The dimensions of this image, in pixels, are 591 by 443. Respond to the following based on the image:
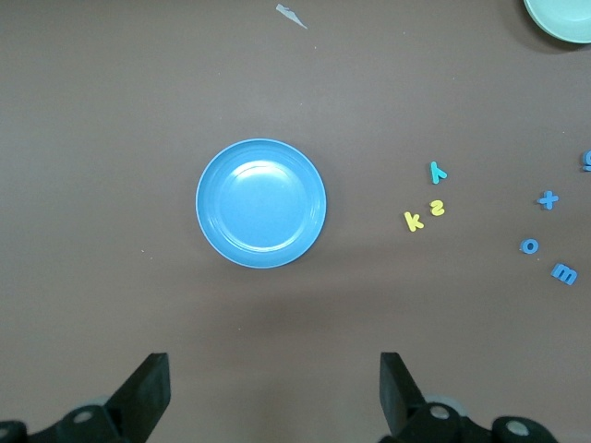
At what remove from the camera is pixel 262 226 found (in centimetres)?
56.5

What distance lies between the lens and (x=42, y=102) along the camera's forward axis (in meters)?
0.544

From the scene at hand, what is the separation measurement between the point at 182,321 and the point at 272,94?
394mm

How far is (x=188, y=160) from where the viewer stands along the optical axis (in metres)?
0.557

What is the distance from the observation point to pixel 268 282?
585 millimetres

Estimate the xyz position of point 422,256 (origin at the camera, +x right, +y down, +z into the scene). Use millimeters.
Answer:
(201, 50, 580)

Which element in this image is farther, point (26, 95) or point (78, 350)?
point (78, 350)

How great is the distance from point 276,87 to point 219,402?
0.531 metres

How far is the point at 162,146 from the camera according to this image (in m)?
0.554

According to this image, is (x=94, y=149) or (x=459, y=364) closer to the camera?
(x=94, y=149)

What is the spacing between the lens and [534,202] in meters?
0.569

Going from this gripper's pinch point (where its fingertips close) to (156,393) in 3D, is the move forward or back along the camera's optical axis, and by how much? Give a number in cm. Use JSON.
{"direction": "back", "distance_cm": 2.8}

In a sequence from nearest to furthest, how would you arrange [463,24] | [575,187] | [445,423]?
1. [445,423]
2. [463,24]
3. [575,187]

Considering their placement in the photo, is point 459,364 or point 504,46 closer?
point 504,46

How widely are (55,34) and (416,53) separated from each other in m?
0.541

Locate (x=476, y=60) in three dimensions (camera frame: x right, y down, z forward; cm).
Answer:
(27.1, -25.1, 53.9)

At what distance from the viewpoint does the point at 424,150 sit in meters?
0.557

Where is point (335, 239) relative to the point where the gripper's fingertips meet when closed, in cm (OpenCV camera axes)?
(7.0, -4.0, 41.1)

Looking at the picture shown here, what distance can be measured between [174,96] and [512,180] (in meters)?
0.544

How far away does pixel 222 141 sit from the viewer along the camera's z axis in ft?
1.817

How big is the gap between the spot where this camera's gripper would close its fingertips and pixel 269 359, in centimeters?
47.0

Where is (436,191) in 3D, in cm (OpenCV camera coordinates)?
(21.9, -5.4, 56.6)

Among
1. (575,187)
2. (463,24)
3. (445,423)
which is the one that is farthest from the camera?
(575,187)

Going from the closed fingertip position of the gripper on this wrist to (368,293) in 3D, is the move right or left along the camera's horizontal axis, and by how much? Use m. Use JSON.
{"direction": "right", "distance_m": 0.126}

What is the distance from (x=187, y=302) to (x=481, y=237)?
49.0cm

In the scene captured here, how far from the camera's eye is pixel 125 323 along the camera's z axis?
0.593 metres

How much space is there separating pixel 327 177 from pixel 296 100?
0.127m
